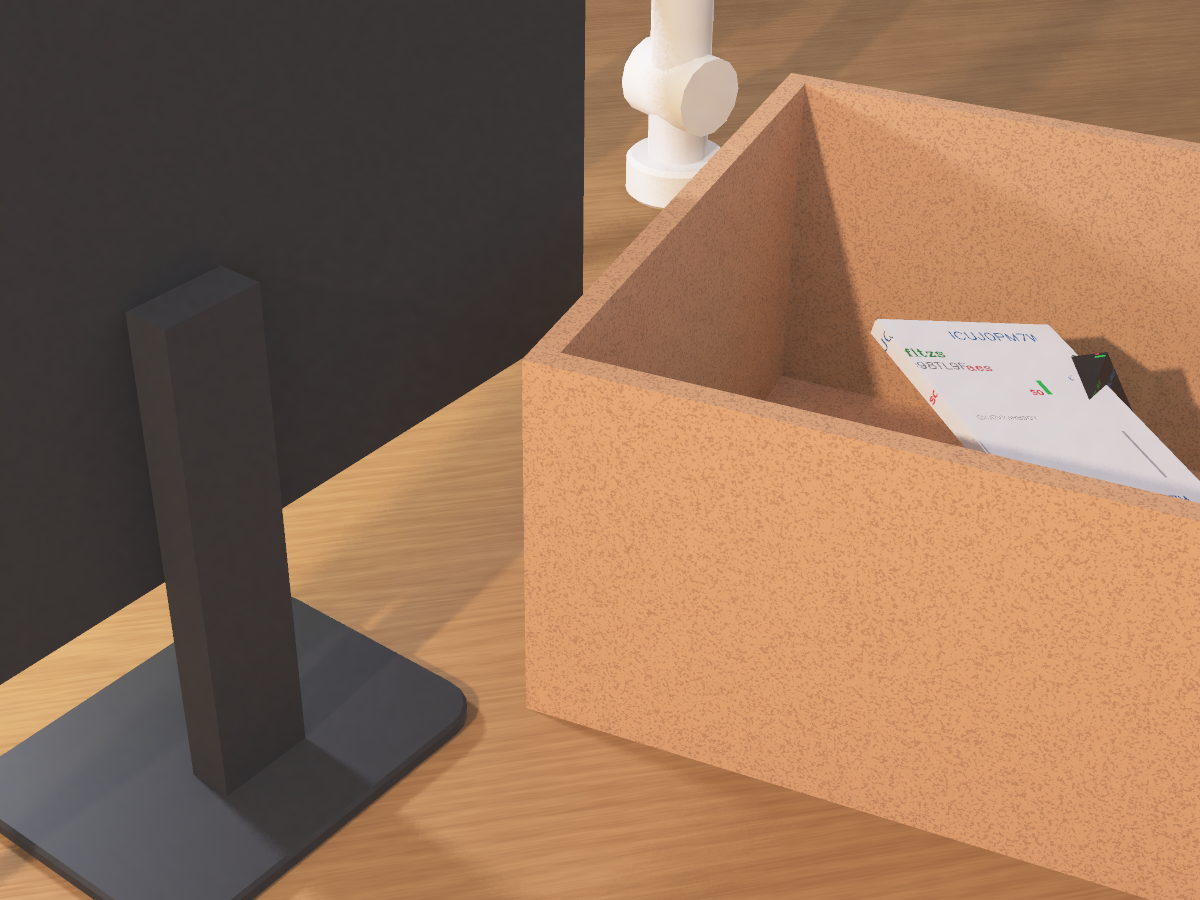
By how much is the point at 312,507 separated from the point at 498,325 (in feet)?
0.69

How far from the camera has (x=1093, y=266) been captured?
3.789 feet

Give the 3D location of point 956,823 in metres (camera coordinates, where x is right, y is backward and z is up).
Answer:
(0.178, -0.917, -0.186)

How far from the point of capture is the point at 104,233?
2.524ft

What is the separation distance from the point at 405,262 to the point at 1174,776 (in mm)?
448

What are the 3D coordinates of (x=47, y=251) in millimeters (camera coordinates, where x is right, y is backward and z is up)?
(-225, -748, 81)

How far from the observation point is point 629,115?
5.505 feet

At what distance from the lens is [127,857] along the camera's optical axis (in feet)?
2.93

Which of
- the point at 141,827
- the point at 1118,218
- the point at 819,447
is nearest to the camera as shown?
the point at 819,447

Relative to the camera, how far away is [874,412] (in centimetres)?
125.3

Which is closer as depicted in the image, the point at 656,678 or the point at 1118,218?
the point at 656,678

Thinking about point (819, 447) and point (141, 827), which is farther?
point (141, 827)

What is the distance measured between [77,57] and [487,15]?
25.3cm

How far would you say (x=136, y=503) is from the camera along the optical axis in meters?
0.84

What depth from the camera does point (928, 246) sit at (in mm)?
1195

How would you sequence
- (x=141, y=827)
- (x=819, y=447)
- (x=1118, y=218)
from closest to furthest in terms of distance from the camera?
(x=819, y=447), (x=141, y=827), (x=1118, y=218)

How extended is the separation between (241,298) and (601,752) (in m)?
0.32

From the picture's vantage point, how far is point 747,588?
2.937 ft

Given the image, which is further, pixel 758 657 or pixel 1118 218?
pixel 1118 218

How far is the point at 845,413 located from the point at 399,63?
18.97 inches

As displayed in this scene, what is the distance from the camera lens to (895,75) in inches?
69.54

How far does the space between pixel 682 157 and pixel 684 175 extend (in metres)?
0.02

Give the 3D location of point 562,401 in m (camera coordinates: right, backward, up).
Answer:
(-0.018, -0.883, 0.023)
